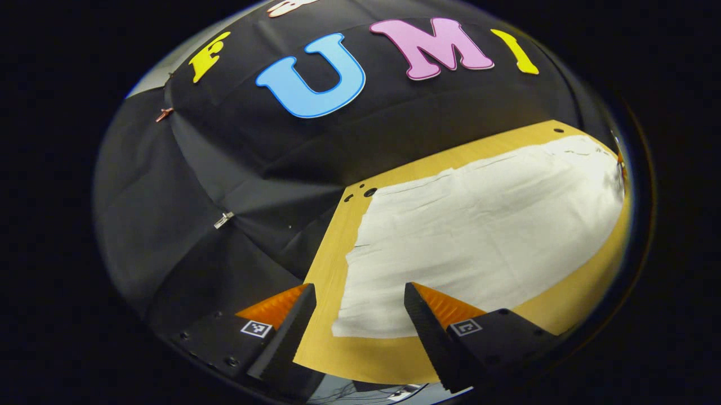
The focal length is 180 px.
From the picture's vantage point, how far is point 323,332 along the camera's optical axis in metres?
0.245

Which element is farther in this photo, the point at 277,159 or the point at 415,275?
the point at 277,159

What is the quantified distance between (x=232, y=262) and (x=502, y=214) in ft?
3.103

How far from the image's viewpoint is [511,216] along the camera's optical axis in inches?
10.18

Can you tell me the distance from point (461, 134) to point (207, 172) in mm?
1078

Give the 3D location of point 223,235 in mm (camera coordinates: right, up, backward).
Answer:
(-604, -149, -615)

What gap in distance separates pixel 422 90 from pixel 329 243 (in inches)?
24.00

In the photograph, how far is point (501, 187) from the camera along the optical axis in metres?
0.336

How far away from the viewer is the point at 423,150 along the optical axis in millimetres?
630

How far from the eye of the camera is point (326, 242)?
515 mm

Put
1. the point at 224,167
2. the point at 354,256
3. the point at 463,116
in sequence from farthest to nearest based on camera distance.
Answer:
the point at 224,167
the point at 463,116
the point at 354,256

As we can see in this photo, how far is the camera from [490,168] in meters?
0.408

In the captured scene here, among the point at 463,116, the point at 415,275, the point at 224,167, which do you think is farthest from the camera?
the point at 224,167

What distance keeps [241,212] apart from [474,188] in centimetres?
86.1

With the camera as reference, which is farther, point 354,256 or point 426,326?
point 354,256

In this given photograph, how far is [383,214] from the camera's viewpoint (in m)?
0.496

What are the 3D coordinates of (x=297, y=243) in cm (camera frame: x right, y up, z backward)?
(-30.3, -20.6, -81.2)

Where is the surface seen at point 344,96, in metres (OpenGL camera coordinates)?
(-0.050, 0.379, -0.456)

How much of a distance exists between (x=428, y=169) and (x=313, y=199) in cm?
51.6

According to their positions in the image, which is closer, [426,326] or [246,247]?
[426,326]

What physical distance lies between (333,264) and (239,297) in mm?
594

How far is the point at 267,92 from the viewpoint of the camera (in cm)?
43.5

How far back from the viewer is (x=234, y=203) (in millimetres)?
653
